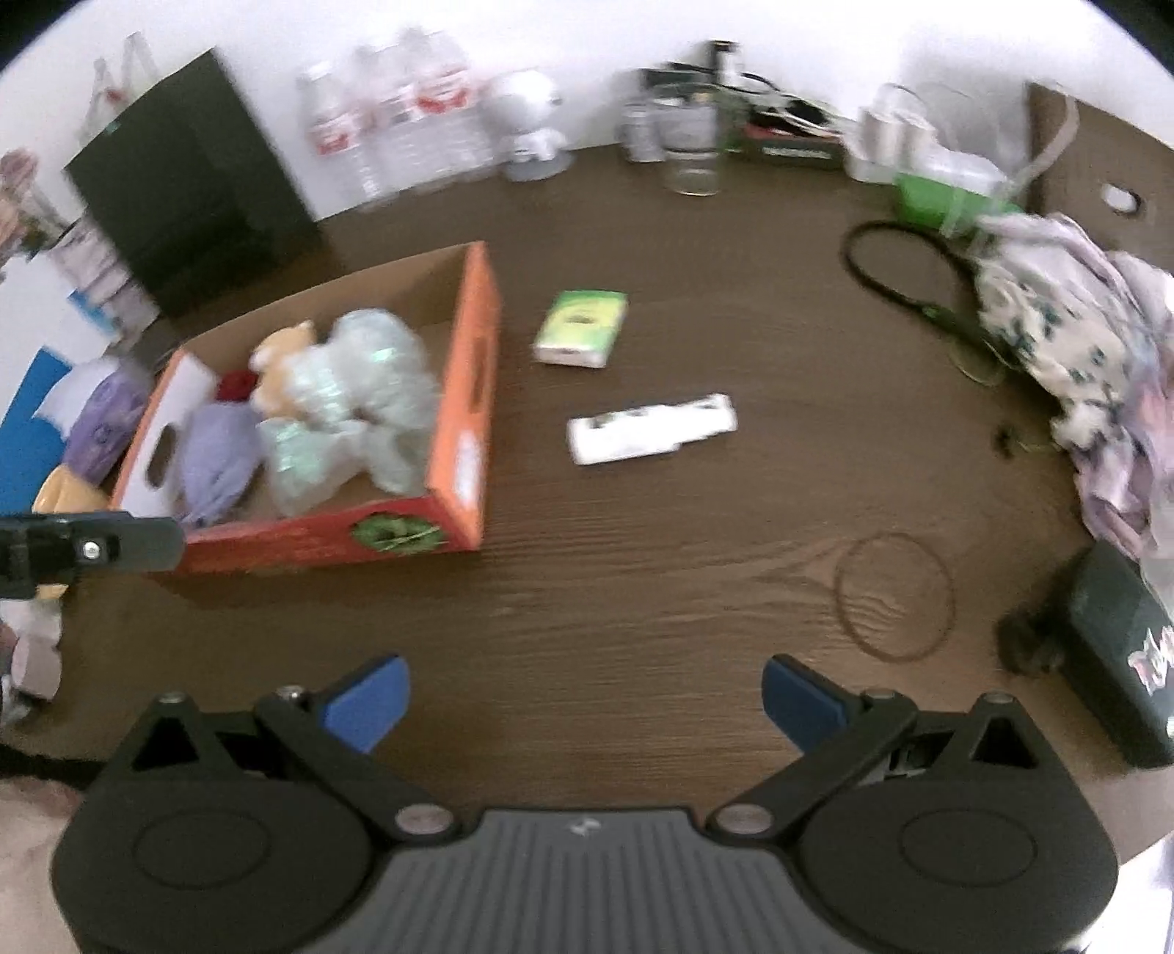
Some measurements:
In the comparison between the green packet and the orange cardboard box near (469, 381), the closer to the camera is the orange cardboard box.
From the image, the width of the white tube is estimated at 30 mm.
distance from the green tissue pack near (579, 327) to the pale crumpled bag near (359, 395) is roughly 161 mm
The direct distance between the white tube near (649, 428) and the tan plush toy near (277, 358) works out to 296 mm.
